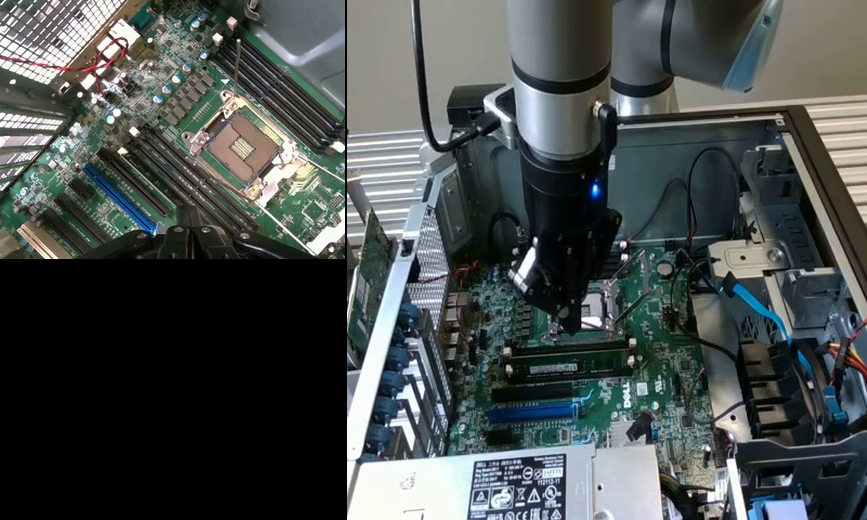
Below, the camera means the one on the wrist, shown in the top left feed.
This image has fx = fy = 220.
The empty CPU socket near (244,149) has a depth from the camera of 8.6 inches.
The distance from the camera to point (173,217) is 8.5 inches.
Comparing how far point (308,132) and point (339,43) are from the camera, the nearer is point (339,43).
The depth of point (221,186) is 8.6 inches.
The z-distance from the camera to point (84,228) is 8.6 inches.
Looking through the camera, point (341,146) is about 7.8 inches away.
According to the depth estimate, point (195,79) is 8.7 inches from the camera.
